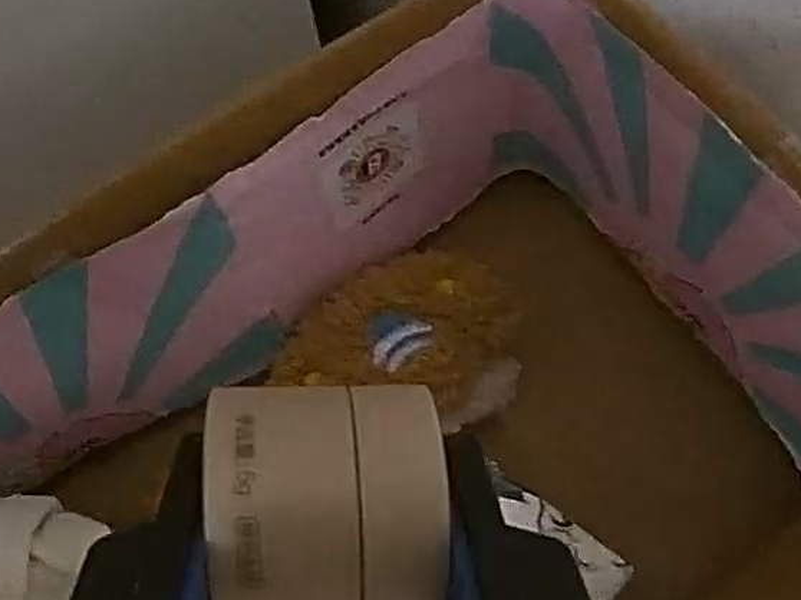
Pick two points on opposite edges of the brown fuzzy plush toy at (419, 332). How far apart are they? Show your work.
True size ≈ 5.3 cm
Edges: (314, 306), (509, 355)
Size in pixels = √((509 - 314)² + (355 - 306)²) = 201 px
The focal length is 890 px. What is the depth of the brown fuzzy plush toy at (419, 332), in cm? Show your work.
Distance = focal length · true size / size in pixels = 890 · 5.3 / 201 = 23.5 cm
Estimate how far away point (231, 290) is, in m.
0.209
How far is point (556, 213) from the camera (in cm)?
24.8
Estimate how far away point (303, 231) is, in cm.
20.7
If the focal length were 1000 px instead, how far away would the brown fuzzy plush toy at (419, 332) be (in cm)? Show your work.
Distance = focal length · true size / size in pixels = 1000 · 5.3 / 201 = 26.4 cm
